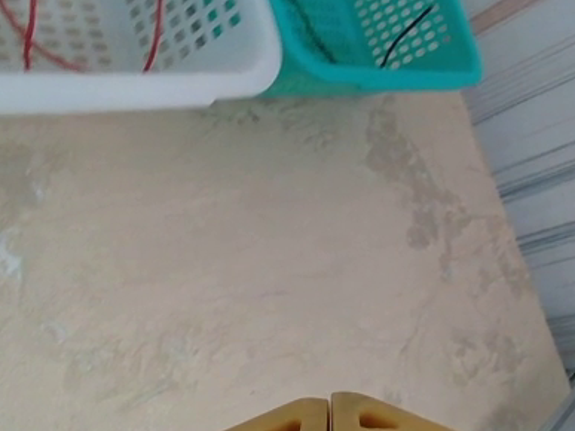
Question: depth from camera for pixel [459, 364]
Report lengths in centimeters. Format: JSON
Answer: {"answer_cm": 54.7}

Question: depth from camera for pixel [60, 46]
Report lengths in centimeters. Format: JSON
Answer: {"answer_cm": 35.6}

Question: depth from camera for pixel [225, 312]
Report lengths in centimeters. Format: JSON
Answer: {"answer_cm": 38.7}

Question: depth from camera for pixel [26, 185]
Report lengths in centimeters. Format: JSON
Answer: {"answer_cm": 32.6}

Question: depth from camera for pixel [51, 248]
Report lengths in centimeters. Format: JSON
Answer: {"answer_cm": 32.5}

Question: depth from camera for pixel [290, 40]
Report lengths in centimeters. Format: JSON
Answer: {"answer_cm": 34.5}

